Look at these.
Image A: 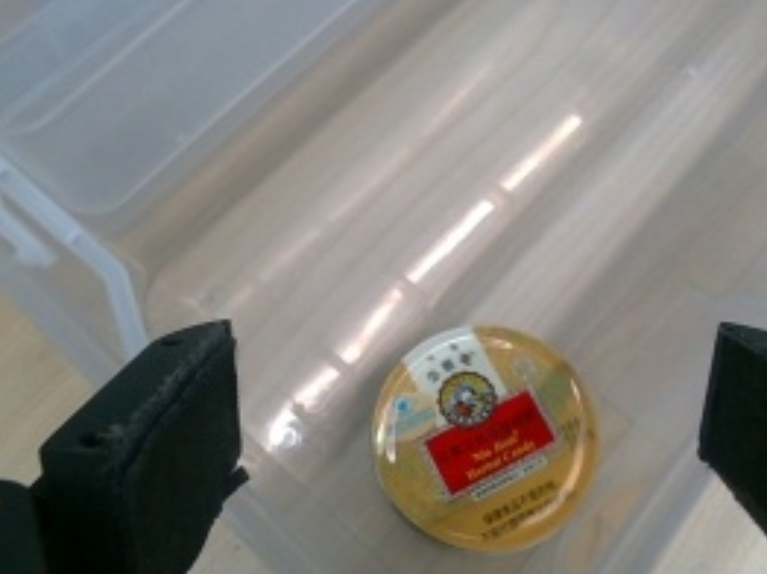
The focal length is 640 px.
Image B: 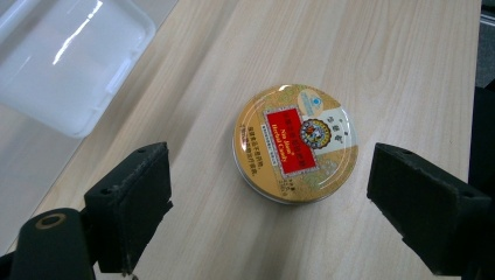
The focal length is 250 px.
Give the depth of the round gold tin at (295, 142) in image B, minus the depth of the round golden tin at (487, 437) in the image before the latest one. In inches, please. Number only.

-2.1

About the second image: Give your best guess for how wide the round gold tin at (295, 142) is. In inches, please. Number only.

2.7

